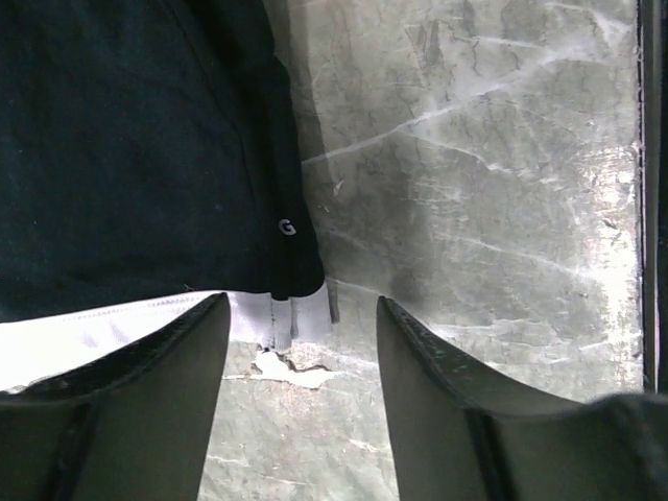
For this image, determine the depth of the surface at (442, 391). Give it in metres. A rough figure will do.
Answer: About 0.07 metres.
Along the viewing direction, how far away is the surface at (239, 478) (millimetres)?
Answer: That's 199 millimetres.
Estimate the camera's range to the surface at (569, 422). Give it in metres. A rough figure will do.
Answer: Somewhere near 0.04 metres.
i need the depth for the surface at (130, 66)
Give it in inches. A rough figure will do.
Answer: Somewhere near 6 inches.
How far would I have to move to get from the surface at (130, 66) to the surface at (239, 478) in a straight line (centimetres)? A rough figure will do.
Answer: Somewhere around 17 centimetres.
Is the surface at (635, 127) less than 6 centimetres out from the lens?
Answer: no
